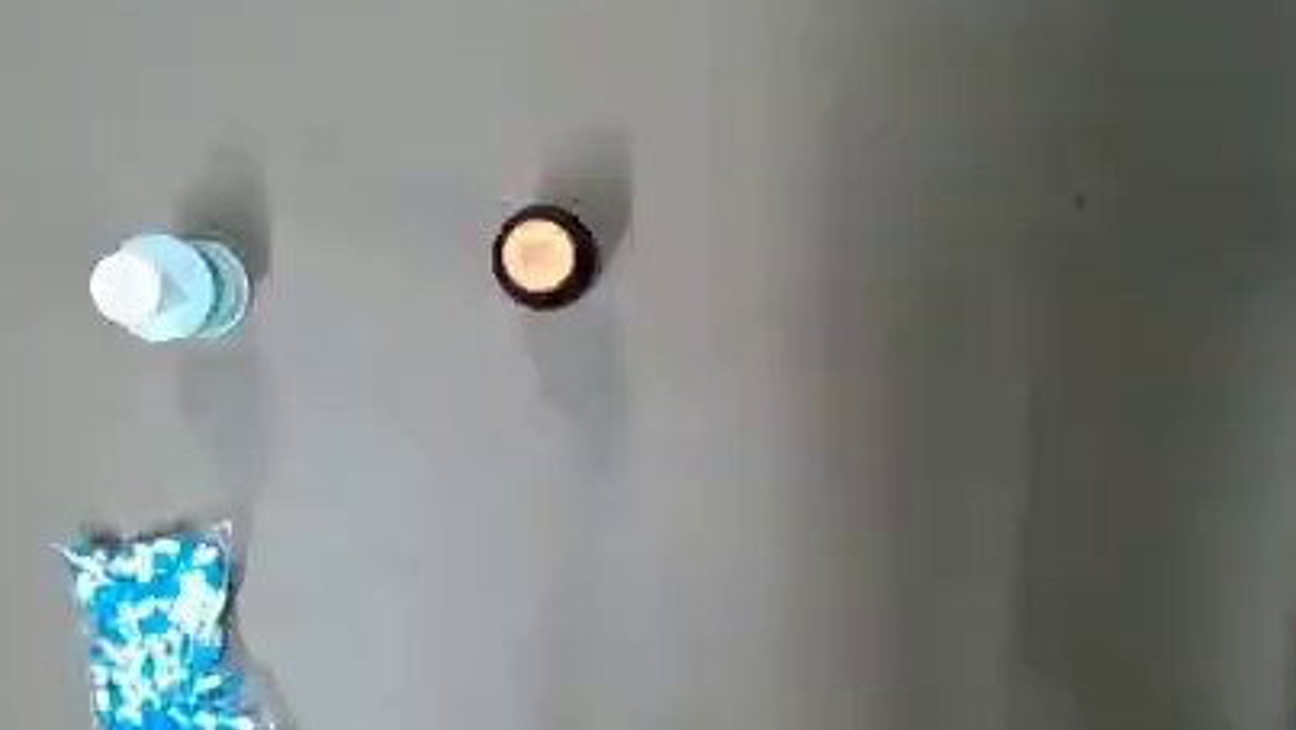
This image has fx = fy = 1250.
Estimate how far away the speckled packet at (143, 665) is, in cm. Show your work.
Physical span ≈ 7.5 cm
Edge pixels: (92, 675), (237, 648)
Span in pixels = √((237 − 92)² + (675 − 648)²) = 147 px
Depth = focal length × physical span ÷ span in pixels = 1250 × 7.5 ÷ 147 = 63.8 cm
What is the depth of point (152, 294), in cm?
51.2
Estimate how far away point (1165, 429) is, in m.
0.605
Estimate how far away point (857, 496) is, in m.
0.613
